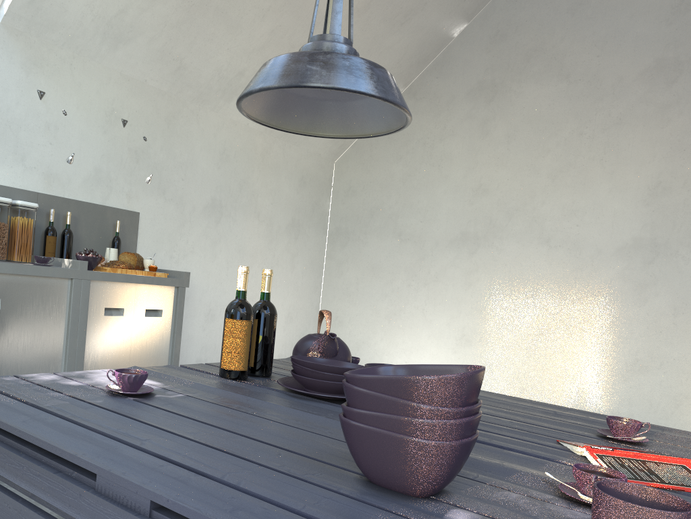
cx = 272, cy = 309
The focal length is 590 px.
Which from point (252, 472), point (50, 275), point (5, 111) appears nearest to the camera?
point (252, 472)

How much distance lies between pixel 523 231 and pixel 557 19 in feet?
5.57

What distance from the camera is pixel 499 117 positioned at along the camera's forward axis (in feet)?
16.4

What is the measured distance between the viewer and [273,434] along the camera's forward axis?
121 cm

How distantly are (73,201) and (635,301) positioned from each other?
402 centimetres

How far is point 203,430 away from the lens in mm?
1181

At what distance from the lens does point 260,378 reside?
1.87 m

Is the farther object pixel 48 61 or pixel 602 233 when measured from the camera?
pixel 602 233

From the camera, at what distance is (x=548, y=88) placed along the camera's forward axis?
475 cm

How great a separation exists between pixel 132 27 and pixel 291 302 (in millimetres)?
2803

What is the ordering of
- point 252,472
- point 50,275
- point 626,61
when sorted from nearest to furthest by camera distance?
1. point 252,472
2. point 50,275
3. point 626,61

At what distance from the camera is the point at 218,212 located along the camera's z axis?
15.6 ft

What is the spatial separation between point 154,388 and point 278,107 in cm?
82

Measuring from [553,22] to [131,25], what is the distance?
11.0 ft

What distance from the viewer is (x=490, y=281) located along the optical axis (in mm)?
5004

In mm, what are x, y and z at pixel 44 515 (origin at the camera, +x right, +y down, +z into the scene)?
(-387, 344, 990)

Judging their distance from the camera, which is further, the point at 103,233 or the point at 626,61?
the point at 626,61

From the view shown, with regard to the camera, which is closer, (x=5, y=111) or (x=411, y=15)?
(x=5, y=111)

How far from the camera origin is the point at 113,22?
3.59 m

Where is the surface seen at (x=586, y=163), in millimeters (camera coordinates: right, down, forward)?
(2441, -1130, 4573)

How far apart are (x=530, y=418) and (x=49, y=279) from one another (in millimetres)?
2386

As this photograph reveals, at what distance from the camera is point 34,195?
11.5ft

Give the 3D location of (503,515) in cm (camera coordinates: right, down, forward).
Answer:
(34, 31, 88)
